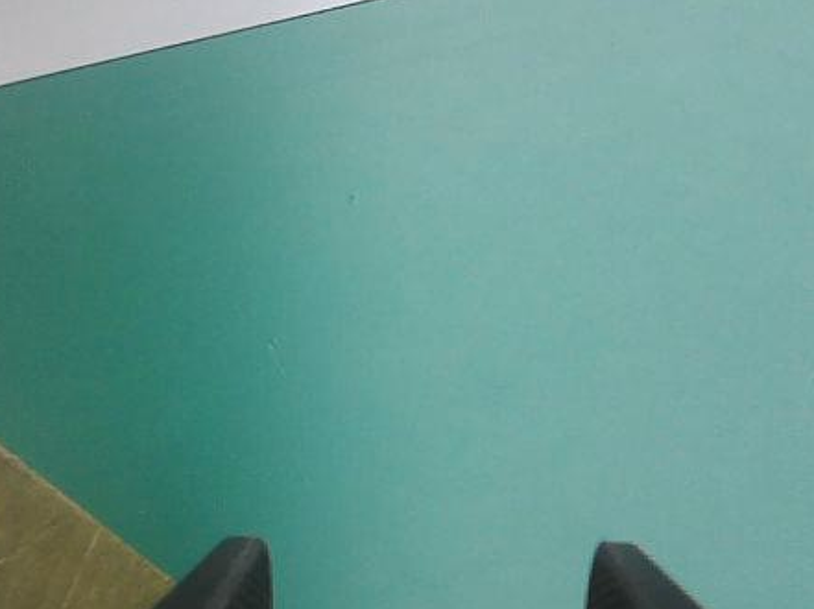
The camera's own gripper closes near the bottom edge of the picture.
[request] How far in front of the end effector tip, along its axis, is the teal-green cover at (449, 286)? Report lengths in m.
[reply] 0.304
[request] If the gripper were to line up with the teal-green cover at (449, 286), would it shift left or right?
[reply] right
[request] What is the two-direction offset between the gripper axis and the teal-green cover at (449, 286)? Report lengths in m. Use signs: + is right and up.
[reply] (0.013, -0.042)
